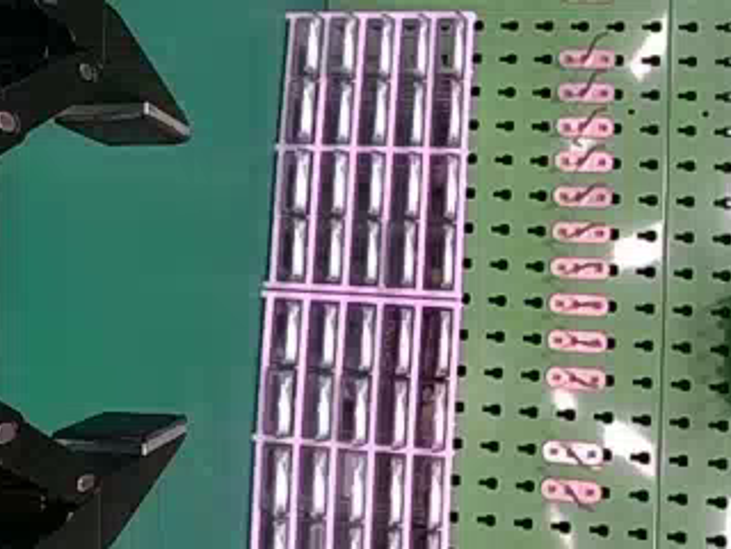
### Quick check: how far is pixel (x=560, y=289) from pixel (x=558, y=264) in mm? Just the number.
35

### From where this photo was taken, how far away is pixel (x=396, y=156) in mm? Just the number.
561

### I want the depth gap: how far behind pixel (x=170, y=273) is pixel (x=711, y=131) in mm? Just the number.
223

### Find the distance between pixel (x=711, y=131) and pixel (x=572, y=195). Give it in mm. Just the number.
209

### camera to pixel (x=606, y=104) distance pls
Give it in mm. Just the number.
665

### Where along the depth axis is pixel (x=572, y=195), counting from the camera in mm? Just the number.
663

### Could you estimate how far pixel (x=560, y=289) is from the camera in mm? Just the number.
657

